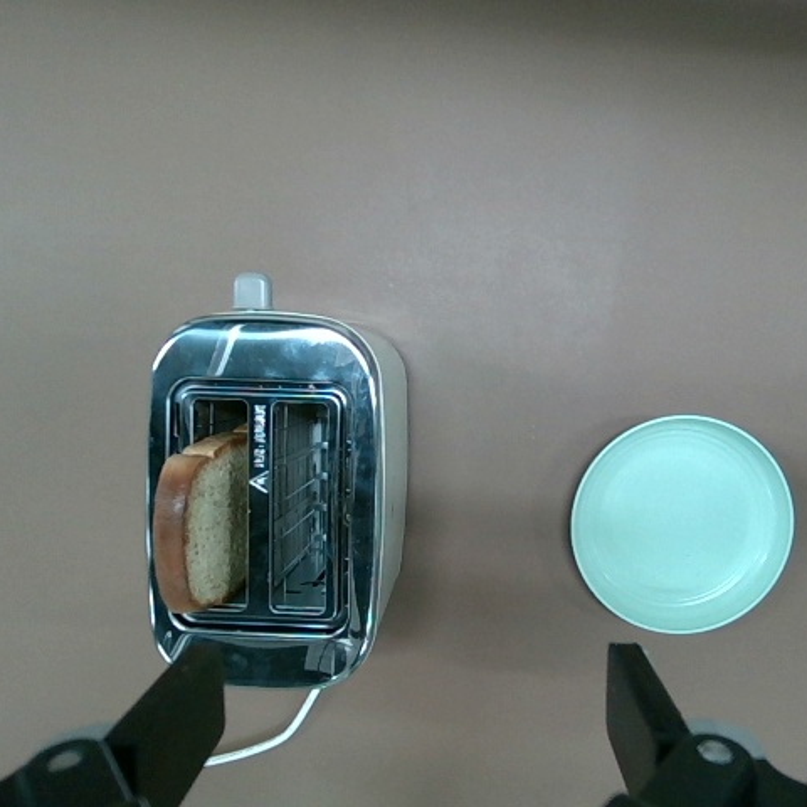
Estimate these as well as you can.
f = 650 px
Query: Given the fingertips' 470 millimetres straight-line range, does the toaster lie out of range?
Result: no
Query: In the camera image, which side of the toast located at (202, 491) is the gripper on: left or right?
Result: right
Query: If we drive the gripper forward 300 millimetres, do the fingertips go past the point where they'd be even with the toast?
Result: yes
